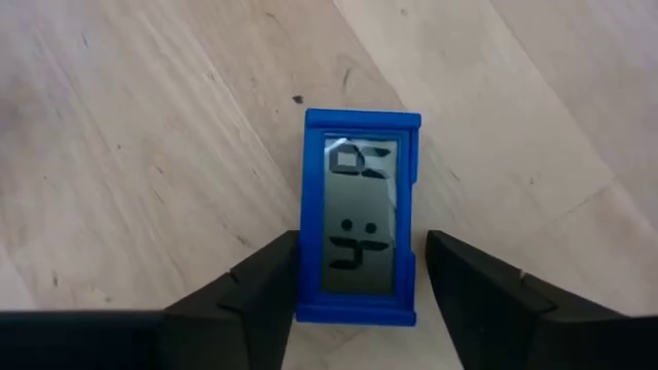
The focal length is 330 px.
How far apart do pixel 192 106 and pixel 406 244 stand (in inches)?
3.24

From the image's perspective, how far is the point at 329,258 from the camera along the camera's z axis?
0.09 metres

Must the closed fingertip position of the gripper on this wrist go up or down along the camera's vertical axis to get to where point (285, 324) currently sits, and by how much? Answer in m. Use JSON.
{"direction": "down", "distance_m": 0.017}

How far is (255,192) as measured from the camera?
0.11 meters

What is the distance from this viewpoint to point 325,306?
0.09m

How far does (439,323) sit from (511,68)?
88 mm

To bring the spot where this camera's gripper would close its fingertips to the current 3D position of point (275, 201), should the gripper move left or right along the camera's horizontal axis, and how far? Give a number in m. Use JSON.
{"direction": "left", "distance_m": 0.029}

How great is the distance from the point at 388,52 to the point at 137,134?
89mm

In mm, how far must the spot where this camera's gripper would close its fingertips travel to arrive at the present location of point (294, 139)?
41

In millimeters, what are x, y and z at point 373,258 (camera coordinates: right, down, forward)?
(12, 20, 93)

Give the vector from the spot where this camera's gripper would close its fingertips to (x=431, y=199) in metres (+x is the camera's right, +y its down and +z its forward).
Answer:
(0.023, -0.014, 0.001)

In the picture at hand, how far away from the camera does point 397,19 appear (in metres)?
0.11

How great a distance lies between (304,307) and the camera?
0.291 ft

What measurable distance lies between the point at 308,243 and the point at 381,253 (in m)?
0.02

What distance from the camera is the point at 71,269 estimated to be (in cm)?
10.9

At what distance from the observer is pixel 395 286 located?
0.09m

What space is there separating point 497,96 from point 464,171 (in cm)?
2.8

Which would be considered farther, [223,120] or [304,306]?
[223,120]

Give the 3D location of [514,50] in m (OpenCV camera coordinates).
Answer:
(0.063, -0.046, 0.113)

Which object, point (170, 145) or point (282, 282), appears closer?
point (282, 282)

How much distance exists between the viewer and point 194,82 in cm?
11.3

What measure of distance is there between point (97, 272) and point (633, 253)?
17.6 cm

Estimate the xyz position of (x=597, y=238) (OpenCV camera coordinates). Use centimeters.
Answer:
(8.8, 1.7, 10.9)

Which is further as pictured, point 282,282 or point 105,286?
point 105,286

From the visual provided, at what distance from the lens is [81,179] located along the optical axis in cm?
11.1
